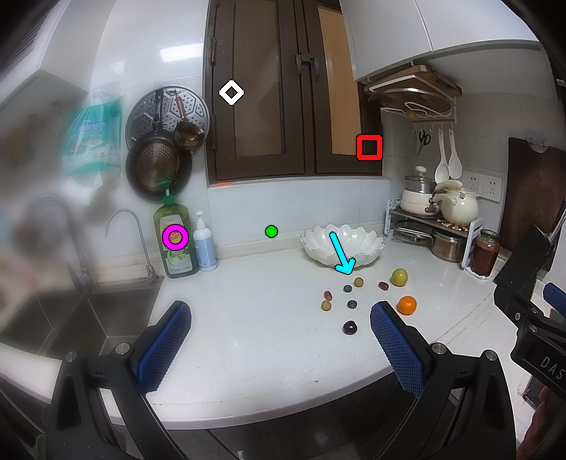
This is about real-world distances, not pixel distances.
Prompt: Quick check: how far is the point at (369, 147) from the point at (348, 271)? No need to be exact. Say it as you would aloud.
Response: twenty-four inches

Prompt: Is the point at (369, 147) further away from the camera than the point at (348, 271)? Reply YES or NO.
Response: YES

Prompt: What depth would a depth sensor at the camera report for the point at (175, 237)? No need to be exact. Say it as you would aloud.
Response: twenty-three inches

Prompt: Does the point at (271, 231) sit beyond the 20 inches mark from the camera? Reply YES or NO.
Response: YES

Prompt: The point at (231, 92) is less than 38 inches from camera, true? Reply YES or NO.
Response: YES

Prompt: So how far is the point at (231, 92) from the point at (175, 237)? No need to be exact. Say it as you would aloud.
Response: twenty-one inches

